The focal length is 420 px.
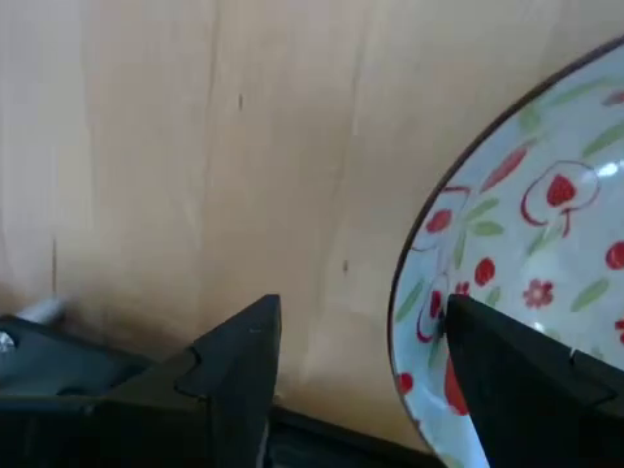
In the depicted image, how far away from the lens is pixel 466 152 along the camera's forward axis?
0.426 ft

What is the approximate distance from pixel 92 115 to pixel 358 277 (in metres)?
0.111

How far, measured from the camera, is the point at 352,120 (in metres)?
0.133

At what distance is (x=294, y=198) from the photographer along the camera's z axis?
0.479 ft

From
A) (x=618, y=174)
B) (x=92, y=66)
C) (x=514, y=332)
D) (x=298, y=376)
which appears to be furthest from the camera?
(x=298, y=376)

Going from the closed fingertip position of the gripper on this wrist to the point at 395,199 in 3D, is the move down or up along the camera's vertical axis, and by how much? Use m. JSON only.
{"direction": "up", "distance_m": 0.032}

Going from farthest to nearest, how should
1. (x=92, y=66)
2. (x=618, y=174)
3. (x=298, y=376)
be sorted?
(x=298, y=376), (x=92, y=66), (x=618, y=174)

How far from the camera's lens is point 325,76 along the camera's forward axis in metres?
0.130

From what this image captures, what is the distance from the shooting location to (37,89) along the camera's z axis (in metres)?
0.148

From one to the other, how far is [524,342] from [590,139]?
6.6 centimetres

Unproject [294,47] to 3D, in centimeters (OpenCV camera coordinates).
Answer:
(-0.5, -5.7, 12.8)

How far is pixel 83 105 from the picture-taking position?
0.148 meters

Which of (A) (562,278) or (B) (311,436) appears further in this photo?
(B) (311,436)

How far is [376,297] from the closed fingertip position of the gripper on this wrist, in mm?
47

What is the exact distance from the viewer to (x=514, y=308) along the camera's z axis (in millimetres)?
131

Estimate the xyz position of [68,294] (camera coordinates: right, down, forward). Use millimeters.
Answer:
(-106, 26, 180)

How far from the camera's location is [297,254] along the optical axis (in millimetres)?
153

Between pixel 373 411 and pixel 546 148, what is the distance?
121 millimetres

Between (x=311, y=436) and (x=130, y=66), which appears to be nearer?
(x=130, y=66)

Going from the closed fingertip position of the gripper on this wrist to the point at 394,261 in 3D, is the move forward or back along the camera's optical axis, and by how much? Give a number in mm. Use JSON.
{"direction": "forward", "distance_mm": 39}

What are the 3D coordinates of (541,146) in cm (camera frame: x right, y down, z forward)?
(5.9, -2.3, 10.7)

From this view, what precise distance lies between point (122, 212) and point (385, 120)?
103mm

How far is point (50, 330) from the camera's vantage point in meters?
0.170

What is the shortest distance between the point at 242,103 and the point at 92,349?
0.114 meters

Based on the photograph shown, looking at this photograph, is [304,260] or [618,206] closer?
[618,206]

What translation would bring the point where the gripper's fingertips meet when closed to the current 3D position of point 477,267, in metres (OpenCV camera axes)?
(0.038, -0.011, 0.012)

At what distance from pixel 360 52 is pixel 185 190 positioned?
0.077 m
